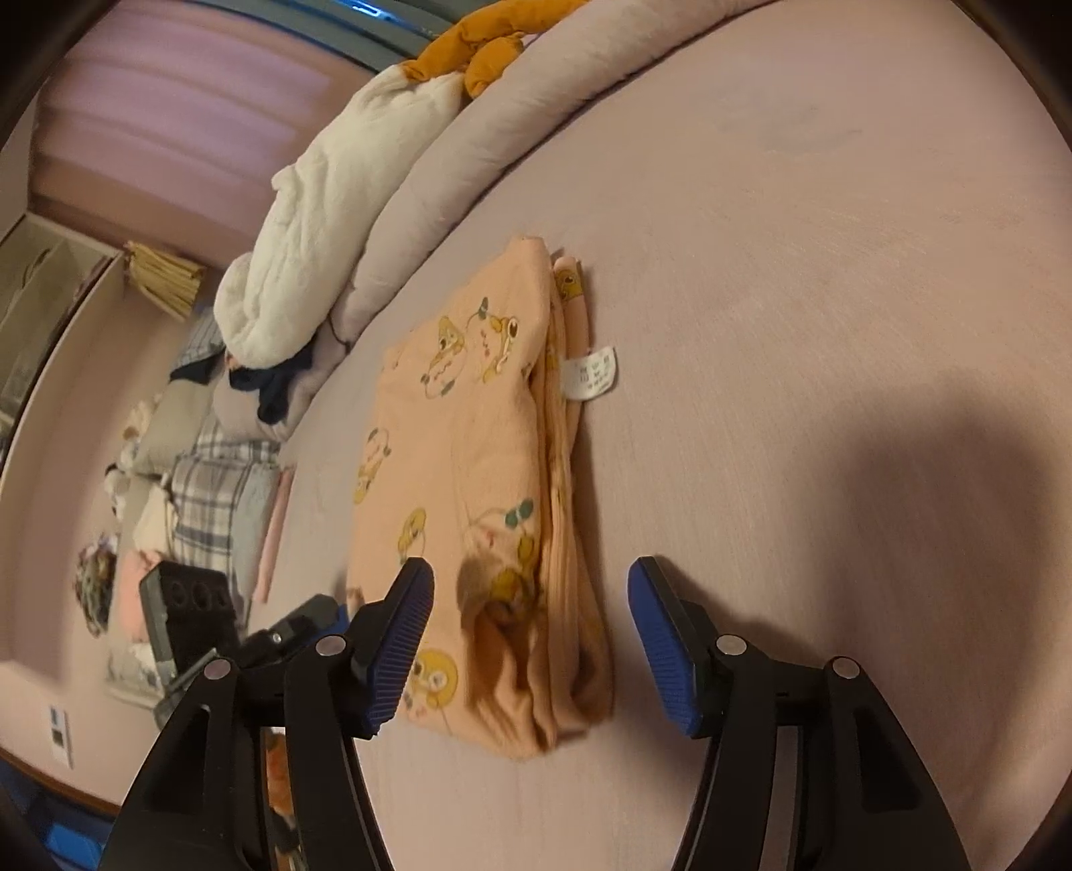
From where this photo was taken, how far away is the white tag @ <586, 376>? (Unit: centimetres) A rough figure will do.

Approximately 15 cm.

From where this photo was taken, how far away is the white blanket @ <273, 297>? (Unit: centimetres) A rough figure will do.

Approximately 47 cm.

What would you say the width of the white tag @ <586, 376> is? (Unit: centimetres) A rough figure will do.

Just about 2 cm.

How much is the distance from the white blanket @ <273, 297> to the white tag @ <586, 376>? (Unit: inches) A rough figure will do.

roughly 22 in

